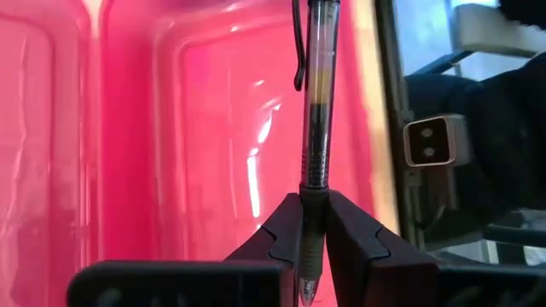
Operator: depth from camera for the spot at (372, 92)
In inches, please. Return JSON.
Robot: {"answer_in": 10.8}
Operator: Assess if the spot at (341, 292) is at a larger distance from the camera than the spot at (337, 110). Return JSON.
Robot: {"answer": false}
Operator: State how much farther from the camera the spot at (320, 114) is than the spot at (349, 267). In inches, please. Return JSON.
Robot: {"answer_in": 1.0}
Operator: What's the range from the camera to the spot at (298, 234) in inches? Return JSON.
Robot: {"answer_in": 2.8}
